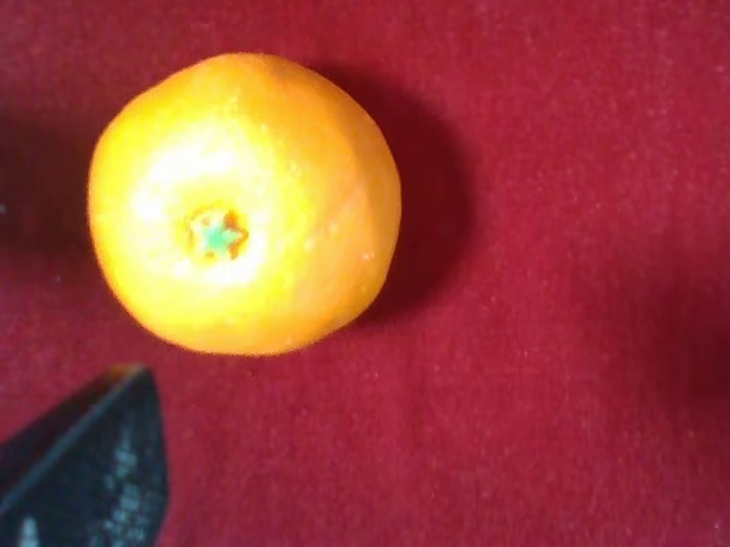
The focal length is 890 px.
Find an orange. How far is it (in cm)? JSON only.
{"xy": [246, 182], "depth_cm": 20.3}
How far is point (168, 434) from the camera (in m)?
0.113
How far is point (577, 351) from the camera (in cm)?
26.7
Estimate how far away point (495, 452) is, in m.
0.271
